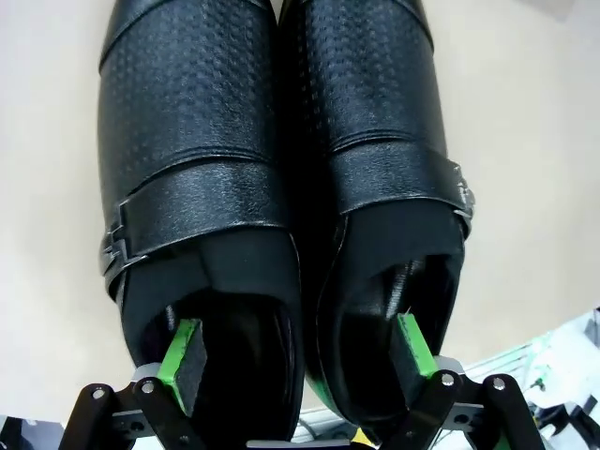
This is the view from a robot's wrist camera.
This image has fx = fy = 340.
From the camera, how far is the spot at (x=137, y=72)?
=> 11 centimetres.
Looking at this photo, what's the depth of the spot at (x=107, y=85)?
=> 12 centimetres.
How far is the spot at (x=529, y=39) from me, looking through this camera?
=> 20 centimetres.
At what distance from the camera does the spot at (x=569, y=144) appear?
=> 24 centimetres.
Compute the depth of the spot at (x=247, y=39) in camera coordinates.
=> 12 centimetres.
